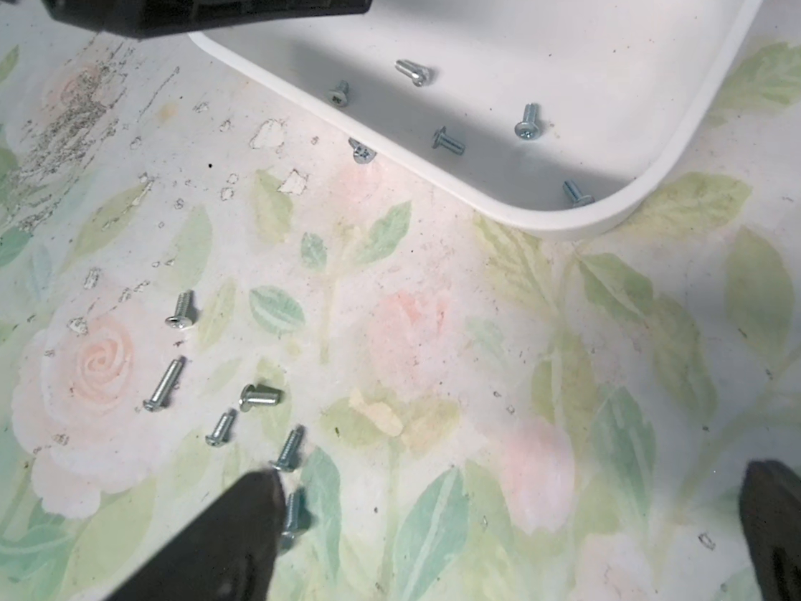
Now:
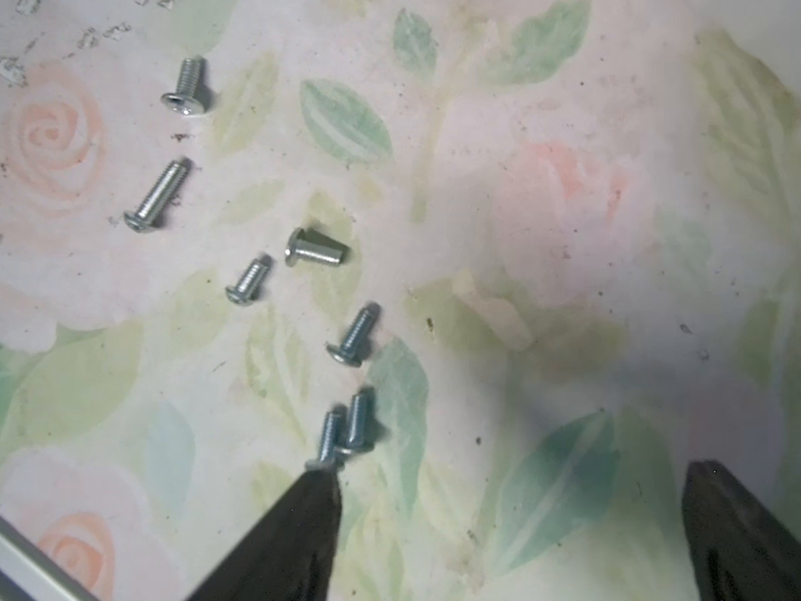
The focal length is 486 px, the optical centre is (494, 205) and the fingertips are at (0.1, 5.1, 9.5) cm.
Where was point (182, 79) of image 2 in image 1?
[178, 306]
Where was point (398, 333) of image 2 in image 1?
[317, 443]
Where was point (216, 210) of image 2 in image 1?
[201, 386]
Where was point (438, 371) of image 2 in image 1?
[345, 464]
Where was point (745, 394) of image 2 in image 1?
[542, 430]
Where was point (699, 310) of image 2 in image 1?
[503, 379]
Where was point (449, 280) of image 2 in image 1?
[347, 397]
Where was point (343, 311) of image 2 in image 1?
[282, 436]
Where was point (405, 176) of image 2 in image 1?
[314, 335]
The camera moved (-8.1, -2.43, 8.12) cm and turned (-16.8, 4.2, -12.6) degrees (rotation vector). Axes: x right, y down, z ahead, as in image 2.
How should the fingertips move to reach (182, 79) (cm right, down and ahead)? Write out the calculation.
Same point in image 1: (178, 306)
Lens distortion: small
Without the rotation = (178, 306) rotated by (16.8, -4.2, 12.6) degrees = (124, 85)
Disparity in x = 124 - 182 = -58 px
Pixels from centre = 124 - 494 = -370 px
Depth = (focal length * move right - pixels from centre * move ahead) / disparity = (486 * (-8.1) - (-370) * 8.12) / (-58) = (-3936.6 - (-3004.4)) / (-58) = -932.2 / (-58) = 16.1 cm
Right of the camera: about -10.4 cm
Down from the camera: about -3.9 cm
Offset = (right, down, depth) - fingertips = (-10.4, -3.9, 16.1) - (0.1, 5.1, 9.5) = (-10.5, -9.0, 6.6) cm
Between the fingers? no
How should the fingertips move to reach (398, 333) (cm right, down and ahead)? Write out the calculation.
Same point in image 1: (317, 443)
Lens distortion: small
Without the rotation = (317, 443) rotated by (16.8, -4.2, 12.6) degrees = (261, 246)
Disparity in x = 261 - 398 = -137 px
Pixels from centre = 261 - 494 = -233 px
Depth = (focal length * move right - pixels from centre * move ahead) / disparity = (486 * (-8.1) - (-233) * 8.12) / (-137) = (-3936.6 - (-1891.96)) / (-137) = -2044.64 / (-137) = 14.9 cm
Right of the camera: about -3.0 cm
Down from the camera: about 3.7 cm
Offset = (right, down, depth) - fingertips = (-3.0, 3.7, 14.9) - (0.1, 5.1, 9.5) = (-3.1, -1.4, 5.4) cm
Between the fingers? no
